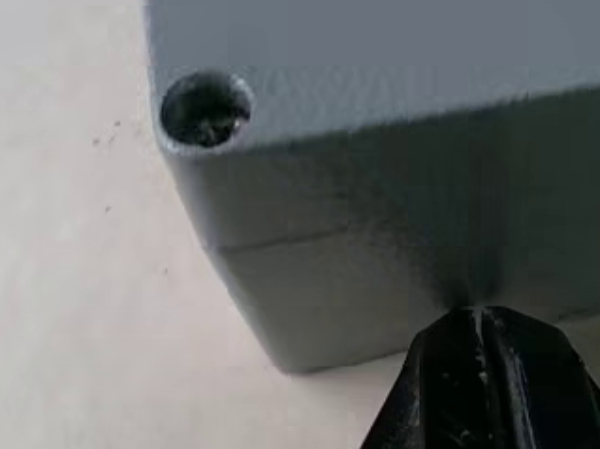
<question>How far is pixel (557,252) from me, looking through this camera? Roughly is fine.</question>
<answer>9 cm</answer>
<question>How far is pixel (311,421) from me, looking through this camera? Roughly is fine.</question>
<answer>11 cm</answer>
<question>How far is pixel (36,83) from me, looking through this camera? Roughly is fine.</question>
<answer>15 cm</answer>
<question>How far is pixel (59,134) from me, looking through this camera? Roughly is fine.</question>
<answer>14 cm</answer>
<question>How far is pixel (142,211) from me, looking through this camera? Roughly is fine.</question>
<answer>13 cm</answer>
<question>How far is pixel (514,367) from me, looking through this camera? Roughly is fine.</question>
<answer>8 cm</answer>
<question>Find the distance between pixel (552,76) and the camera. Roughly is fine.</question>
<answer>6 cm</answer>
